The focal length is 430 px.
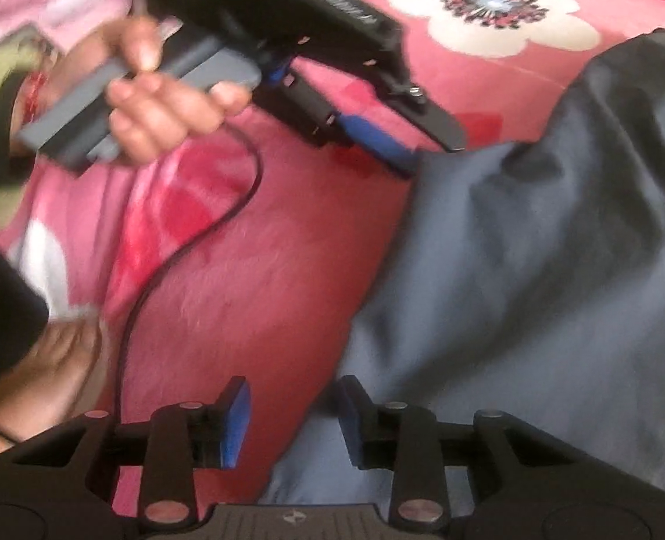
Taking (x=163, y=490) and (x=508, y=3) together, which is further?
(x=508, y=3)

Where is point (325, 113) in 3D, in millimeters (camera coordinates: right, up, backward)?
(-3, 94, -250)

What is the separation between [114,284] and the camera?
23.1 cm

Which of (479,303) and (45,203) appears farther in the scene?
(45,203)

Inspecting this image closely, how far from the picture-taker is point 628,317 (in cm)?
16.6

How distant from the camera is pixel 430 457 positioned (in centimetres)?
7.3

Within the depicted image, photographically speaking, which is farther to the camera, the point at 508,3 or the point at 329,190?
the point at 508,3

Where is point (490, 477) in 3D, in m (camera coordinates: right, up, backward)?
(0.029, -0.037, -0.068)

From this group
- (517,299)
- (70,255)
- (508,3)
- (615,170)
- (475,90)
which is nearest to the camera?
(517,299)

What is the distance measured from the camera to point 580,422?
0.500 feet

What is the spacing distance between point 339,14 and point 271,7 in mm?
32

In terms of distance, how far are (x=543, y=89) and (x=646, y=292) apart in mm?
185

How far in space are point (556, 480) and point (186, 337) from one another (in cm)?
18.6

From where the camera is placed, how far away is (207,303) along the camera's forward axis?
217 millimetres

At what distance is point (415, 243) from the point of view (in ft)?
0.60

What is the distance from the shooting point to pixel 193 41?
19.3 cm

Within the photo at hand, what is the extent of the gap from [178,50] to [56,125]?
71 millimetres

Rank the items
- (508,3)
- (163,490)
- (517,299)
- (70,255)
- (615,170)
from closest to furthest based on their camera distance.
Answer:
(163,490) < (517,299) < (615,170) < (70,255) < (508,3)

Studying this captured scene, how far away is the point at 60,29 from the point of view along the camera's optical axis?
1.181 feet

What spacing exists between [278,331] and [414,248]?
76mm

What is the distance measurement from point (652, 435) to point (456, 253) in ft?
0.41

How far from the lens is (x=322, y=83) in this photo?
309mm

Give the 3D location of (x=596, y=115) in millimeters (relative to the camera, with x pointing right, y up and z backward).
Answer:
(167, 97, -224)
